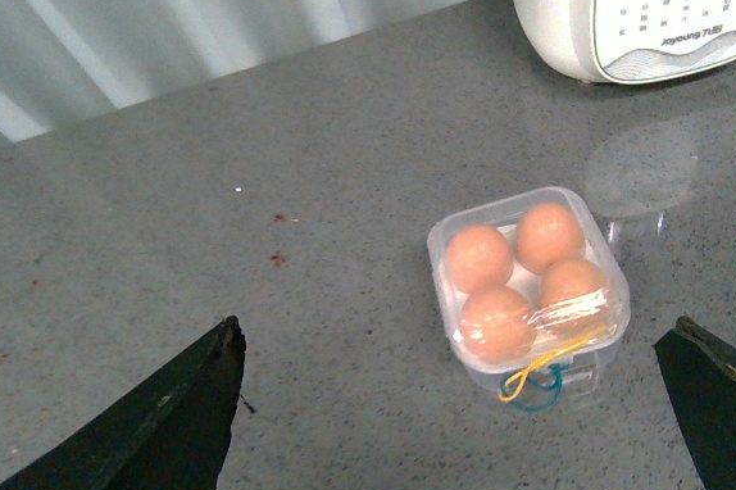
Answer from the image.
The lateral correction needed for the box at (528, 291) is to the right.
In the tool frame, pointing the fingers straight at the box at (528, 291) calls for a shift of 0.061 meters right and 0.103 meters down.
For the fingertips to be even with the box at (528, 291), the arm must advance 0.150 meters.
